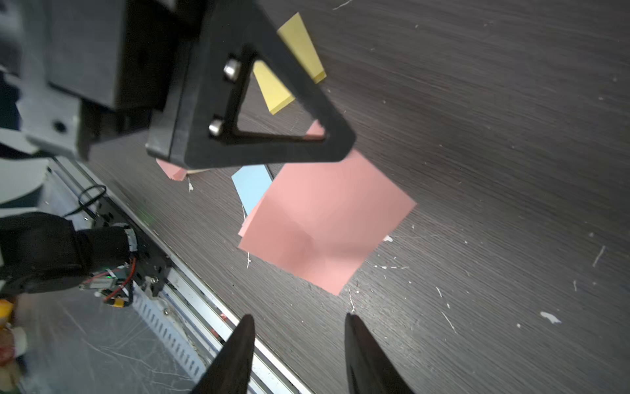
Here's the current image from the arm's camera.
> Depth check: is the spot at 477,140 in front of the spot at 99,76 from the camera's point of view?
No.
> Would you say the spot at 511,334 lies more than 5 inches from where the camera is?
Yes.
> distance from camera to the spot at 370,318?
9.2 inches.
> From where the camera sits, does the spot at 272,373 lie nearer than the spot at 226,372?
No.
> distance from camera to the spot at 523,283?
7.3 inches.
